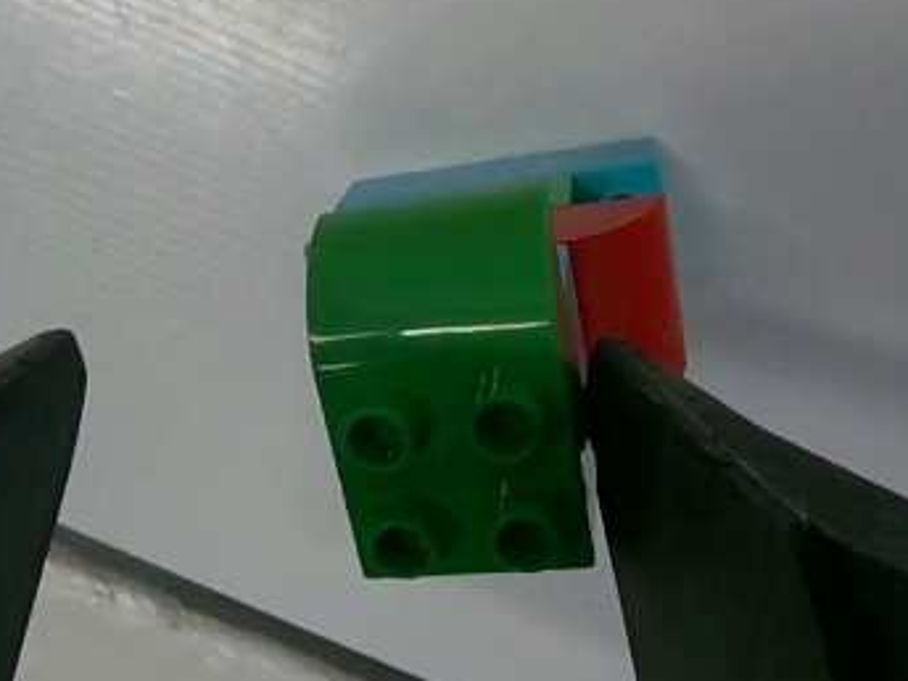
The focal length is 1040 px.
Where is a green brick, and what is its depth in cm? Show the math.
Pixel: (442, 352)
Edge pixels: (433, 200), (460, 571)
Span in the image = √((460 - 433)² + (571 - 200)²) = 372 px
Physical span ≈ 5.1 cm
Distance = focal length × physical span / span in the image = 1040 × 5.1 / 372 = 14.3 cm
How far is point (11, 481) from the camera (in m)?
0.124
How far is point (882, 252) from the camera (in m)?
0.201
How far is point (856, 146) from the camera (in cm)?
19.5
